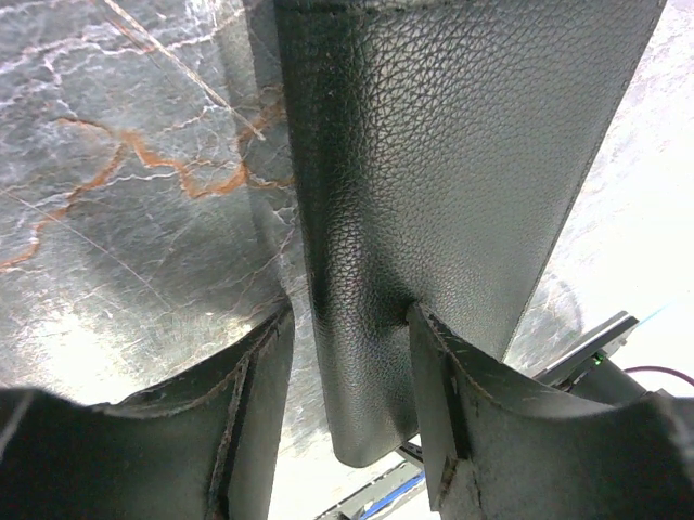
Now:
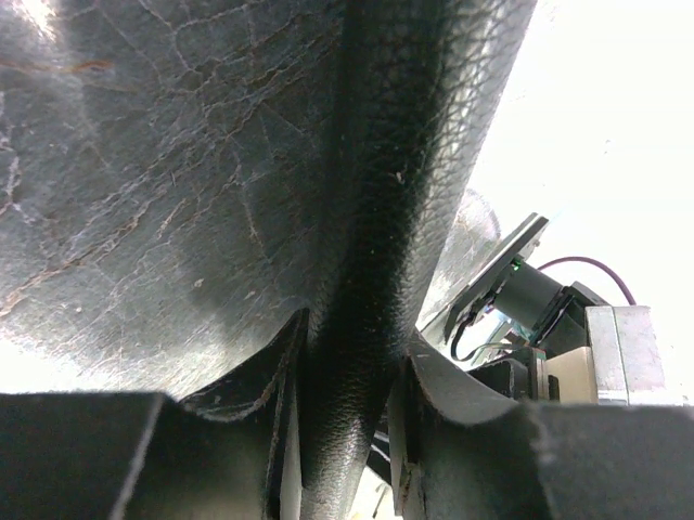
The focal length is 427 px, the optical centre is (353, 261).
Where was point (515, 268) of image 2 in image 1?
[597, 362]
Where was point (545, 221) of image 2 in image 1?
[635, 321]
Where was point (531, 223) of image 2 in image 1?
[619, 321]
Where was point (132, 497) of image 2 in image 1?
on the gripper
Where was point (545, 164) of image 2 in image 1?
[642, 268]
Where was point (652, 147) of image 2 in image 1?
out of view
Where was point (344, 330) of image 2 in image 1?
moved
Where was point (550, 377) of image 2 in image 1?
hidden
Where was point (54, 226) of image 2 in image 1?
[292, 269]
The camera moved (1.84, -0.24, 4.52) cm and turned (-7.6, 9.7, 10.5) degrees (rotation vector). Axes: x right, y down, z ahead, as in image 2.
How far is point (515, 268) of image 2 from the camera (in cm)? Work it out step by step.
Same point in image 1: (597, 362)
Lens distortion: small
Corrected for the turn = (597, 362) rotated by (7.6, -9.7, -10.5) degrees = (514, 263)
Parallax in y = 263 - 268 = -5 px, too small to triangulate
Depth ≈ 46.2 cm
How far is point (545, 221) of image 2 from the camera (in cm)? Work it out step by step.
Same point in image 1: (635, 321)
Lens distortion: small
Corrected for the turn = (635, 321) rotated by (7.6, -9.7, -10.5) degrees = (541, 220)
Parallax in x = 541 - 545 = -4 px, too small to triangulate
Depth ≈ 51.1 cm
